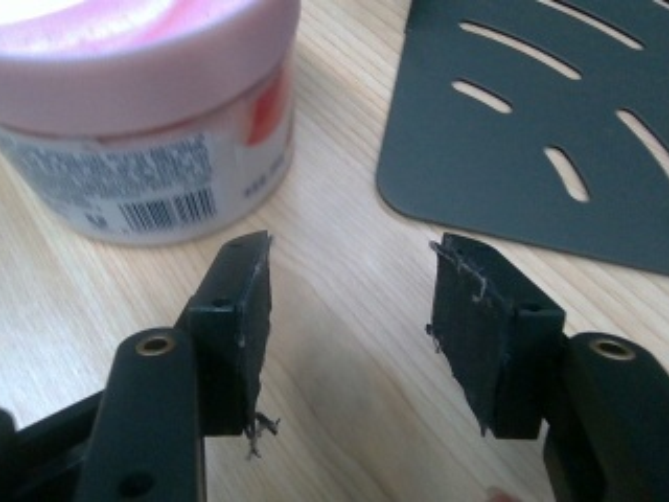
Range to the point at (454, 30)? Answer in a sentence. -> From the viewpoint of this photo, the point at (454, 30) is 21 centimeters away.
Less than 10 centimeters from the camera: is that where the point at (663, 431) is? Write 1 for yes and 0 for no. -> 1
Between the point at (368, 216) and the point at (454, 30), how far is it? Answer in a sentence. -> The real-world distance between the point at (454, 30) and the point at (368, 216) is approximately 11 centimeters.
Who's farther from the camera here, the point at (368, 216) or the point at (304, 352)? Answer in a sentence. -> Between the point at (368, 216) and the point at (304, 352), the object deeper in the scene is the point at (368, 216).
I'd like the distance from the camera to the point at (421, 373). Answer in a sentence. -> By my estimate, the point at (421, 373) is 13 centimeters from the camera.
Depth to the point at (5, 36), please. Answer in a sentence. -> In camera coordinates, the point at (5, 36) has a depth of 8 centimeters.
